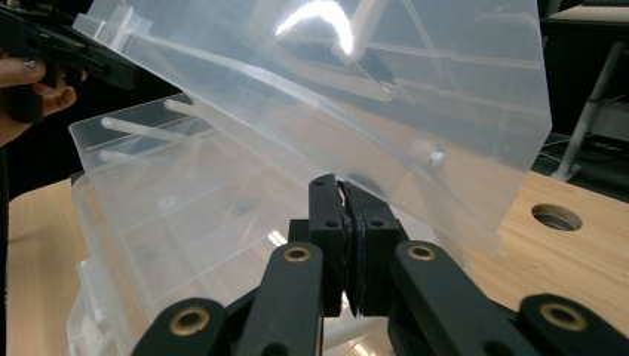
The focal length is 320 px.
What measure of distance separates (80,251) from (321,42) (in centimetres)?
41.7

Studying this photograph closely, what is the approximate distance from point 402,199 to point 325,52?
0.165ft

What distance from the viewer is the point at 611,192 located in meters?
1.42

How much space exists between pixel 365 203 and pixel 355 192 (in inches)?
0.40

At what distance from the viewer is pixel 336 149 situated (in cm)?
9.1

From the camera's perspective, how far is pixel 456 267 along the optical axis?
0.217ft

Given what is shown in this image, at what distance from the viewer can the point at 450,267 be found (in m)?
0.07

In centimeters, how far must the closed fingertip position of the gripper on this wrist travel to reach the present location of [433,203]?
3.4

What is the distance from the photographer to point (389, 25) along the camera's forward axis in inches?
3.83

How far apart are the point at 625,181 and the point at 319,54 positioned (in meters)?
1.98

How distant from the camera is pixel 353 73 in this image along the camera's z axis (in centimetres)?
9.6

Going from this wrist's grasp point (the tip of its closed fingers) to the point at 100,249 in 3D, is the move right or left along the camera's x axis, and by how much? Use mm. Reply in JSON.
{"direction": "left", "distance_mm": 173}

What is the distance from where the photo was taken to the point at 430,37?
10.8 centimetres

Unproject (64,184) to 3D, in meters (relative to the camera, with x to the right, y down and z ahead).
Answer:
(-0.399, 0.011, 0.512)

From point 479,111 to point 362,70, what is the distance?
68 millimetres

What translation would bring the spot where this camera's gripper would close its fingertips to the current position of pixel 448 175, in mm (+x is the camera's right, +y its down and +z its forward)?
(46, -7, 18)

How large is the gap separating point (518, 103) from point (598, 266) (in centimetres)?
27.3

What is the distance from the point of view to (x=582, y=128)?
137.9 cm

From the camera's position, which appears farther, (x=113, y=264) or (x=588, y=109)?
(x=588, y=109)

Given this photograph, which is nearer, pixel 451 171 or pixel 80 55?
pixel 451 171

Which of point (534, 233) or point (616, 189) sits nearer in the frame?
point (534, 233)

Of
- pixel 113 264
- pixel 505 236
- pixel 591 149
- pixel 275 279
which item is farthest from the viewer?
pixel 591 149

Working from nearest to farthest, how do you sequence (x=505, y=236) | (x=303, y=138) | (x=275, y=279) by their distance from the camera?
(x=275, y=279), (x=303, y=138), (x=505, y=236)

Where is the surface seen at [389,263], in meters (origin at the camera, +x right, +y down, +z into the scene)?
(0.019, 0.021, 0.080)

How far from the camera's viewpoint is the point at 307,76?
0.10 metres

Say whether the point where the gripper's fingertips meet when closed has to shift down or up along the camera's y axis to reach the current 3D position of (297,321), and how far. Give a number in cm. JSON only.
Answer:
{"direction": "down", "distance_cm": 1.7}

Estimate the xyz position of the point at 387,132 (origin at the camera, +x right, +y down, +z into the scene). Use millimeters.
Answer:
(24, -15, 106)
